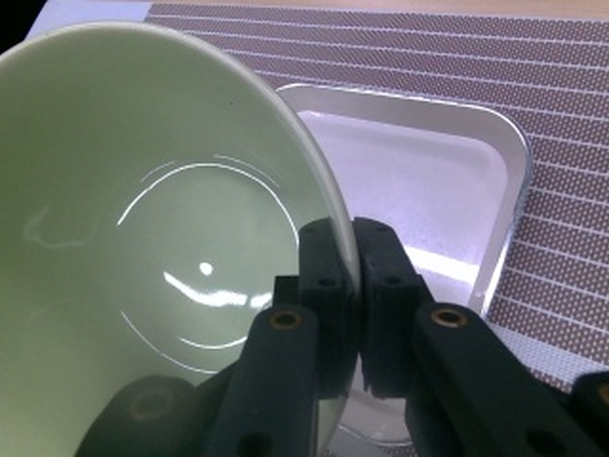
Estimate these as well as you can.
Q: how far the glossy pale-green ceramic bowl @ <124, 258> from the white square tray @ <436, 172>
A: 15.1 cm
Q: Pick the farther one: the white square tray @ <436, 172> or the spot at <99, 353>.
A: the white square tray @ <436, 172>
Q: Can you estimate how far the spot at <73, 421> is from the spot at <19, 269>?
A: 6.4 cm
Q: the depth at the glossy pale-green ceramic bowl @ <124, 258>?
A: 18.2 cm
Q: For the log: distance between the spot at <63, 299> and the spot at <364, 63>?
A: 19.8 cm
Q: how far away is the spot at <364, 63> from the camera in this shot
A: 24.2 cm
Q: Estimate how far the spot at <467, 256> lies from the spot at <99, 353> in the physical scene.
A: 16.5 cm
